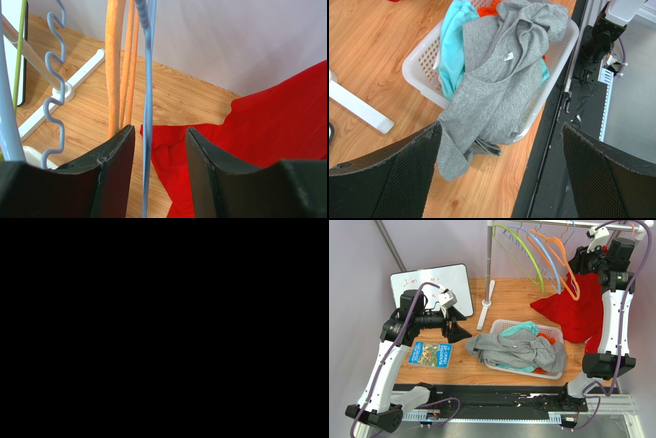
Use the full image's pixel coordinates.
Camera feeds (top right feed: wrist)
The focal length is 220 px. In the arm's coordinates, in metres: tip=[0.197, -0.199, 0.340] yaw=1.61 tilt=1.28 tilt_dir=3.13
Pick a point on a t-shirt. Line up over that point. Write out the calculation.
T-shirt: pixel (501, 84)
Where the gripper would land: (475, 169)
Offset right in the image ≈ 0.026 m
Offset up in the image ≈ 0.123 m
Image right, in the arm's axes = (cos(yaw), sin(yaw)) = (cos(1.61), sin(1.61)) = (-0.039, 0.999)
Image up, in the arm's axes = (-sin(yaw), cos(yaw)) = (-0.999, -0.039)
Move = offset right * image right + offset up * image up = 0.026 * (-0.039, 0.999) + 0.123 * (-0.999, -0.039) = (-0.124, 0.021) m
Goal = tip + move = (0.197, -0.199) + (-0.124, 0.021) = (0.073, -0.178) m
Length of the move = sqrt((-0.124)^2 + 0.021^2) = 0.126 m
Lined up to begin with (within 0.02 m)? 0.126 >= 0.02, so no
